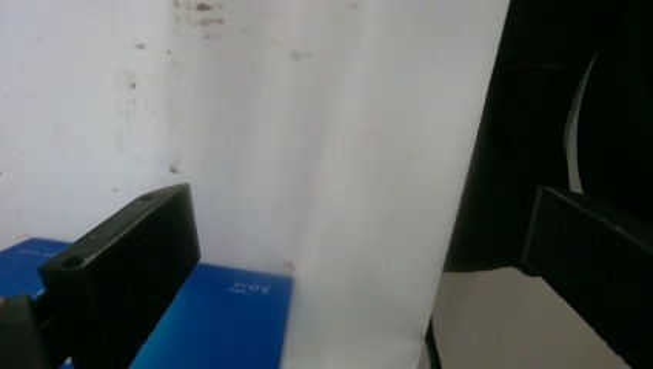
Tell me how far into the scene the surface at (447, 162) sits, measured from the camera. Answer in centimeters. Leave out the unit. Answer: 29.4
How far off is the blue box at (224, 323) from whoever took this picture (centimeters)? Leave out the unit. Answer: 24.4
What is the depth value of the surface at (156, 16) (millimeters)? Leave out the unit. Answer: 263
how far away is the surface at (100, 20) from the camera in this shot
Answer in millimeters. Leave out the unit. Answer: 263
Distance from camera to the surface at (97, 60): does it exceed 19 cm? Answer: Yep.
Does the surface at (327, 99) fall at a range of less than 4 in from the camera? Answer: Nope.
